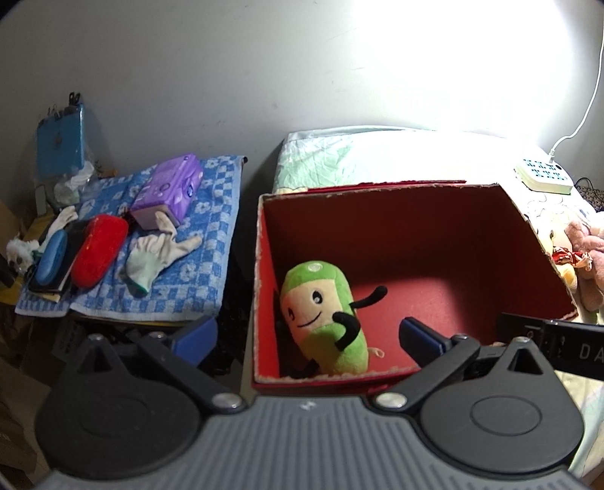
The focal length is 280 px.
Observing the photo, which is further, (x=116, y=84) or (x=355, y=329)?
(x=116, y=84)

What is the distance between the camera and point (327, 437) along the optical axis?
0.048 m

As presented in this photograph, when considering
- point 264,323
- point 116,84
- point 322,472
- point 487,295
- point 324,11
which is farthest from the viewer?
point 116,84

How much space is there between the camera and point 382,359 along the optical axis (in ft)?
0.926

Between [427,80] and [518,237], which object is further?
[427,80]

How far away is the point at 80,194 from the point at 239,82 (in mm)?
549

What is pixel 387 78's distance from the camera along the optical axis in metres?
0.552

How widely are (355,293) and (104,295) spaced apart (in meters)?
0.420

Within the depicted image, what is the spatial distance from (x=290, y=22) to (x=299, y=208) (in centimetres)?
51.1

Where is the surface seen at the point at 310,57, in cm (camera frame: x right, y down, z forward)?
(0.1, -45.4, 54.0)

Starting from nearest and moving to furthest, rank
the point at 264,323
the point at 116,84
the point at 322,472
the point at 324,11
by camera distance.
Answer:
1. the point at 322,472
2. the point at 264,323
3. the point at 324,11
4. the point at 116,84

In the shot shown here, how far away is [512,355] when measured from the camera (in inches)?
2.80

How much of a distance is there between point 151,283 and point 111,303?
3.71 inches

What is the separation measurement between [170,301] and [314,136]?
0.517 metres

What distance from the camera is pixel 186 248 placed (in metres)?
0.423

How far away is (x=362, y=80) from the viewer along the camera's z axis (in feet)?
1.856

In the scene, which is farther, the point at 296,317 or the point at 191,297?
the point at 191,297

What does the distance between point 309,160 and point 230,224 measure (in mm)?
224

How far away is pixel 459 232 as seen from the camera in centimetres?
33.8

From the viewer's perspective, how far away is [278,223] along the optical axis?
30.4cm

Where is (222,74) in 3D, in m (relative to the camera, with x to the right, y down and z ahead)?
(-0.223, -0.451, 0.585)

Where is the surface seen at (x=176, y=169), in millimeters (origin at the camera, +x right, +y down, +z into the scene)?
(-262, -162, 488)

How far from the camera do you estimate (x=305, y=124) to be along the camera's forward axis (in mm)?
674
